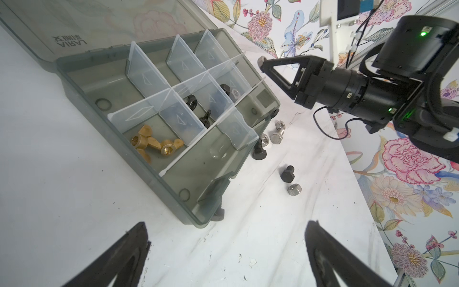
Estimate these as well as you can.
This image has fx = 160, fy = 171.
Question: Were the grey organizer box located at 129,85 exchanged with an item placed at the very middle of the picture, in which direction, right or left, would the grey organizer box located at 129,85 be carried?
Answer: right

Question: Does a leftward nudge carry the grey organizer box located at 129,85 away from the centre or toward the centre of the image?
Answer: away from the centre

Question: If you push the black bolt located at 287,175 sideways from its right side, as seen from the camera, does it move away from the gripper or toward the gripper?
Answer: toward the gripper

